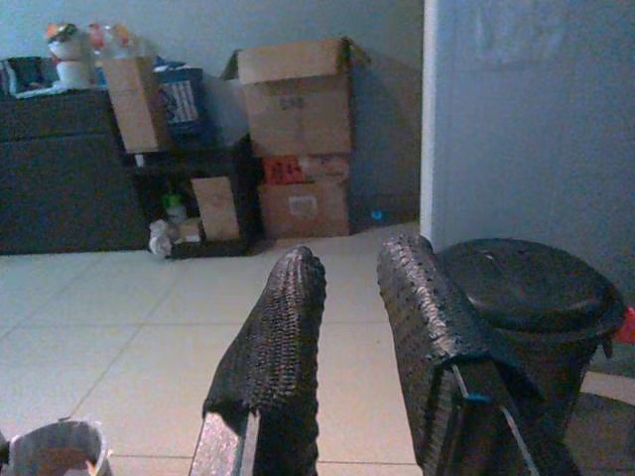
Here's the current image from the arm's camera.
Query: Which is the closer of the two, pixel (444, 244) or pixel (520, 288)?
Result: pixel (520, 288)
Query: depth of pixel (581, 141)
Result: 39.3 in
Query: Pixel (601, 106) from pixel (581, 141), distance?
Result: 3.4 in
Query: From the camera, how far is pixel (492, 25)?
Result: 35.8 in
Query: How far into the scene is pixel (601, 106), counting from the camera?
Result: 37.9 in
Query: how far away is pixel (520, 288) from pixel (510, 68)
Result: 20.9 in
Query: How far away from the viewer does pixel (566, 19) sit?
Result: 35.2 in
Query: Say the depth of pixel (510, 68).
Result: 37.2 in
